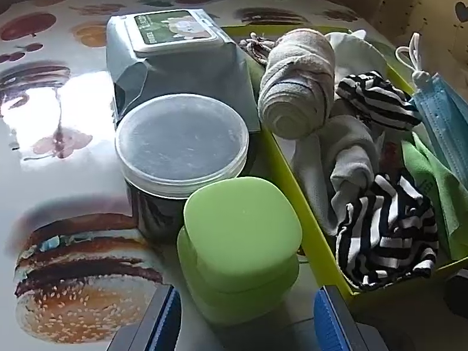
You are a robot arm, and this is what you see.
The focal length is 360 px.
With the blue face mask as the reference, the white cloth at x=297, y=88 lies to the left in the picture.
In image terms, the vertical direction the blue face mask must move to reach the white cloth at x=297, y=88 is up.
